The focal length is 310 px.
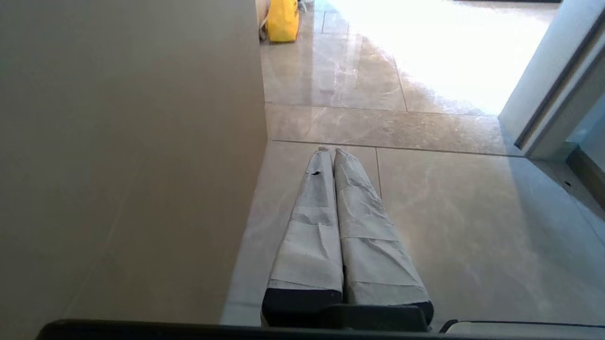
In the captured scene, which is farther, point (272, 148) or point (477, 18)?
point (477, 18)

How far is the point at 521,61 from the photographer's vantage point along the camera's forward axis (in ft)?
5.450

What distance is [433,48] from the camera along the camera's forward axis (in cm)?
176.2

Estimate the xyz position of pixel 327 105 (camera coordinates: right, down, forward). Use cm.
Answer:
(10.7, -30.7, 133.5)

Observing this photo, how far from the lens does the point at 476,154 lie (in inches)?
44.12

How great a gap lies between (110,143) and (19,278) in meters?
0.135

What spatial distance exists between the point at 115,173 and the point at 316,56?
1.527 metres

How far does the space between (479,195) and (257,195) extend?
713 millimetres

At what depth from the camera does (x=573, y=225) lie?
90.6cm

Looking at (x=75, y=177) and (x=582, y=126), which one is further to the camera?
(x=582, y=126)

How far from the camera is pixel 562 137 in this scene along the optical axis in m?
1.033

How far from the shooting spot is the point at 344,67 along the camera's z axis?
5.194 ft

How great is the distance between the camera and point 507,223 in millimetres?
906

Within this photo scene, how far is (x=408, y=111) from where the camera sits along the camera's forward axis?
4.286 feet

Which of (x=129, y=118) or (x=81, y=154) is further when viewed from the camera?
(x=129, y=118)

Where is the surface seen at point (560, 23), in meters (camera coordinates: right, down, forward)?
(0.823, -0.486, 0.970)

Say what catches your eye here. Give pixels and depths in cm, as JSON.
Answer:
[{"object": "brown door", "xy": [127, 156], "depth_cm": 32.8}]

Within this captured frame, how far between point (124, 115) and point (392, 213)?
78.5cm
